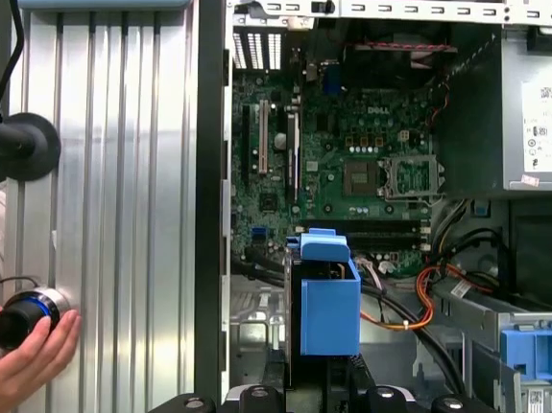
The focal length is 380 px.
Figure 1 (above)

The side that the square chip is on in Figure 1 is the right.
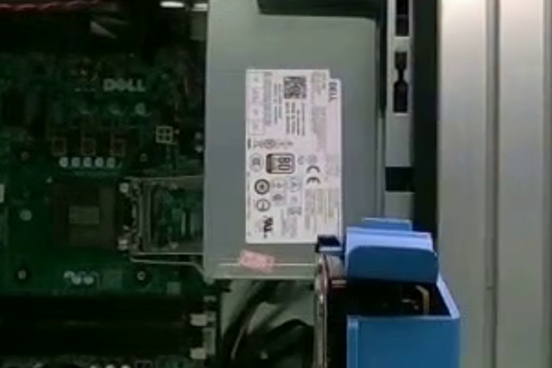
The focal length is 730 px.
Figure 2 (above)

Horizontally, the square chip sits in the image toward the left.
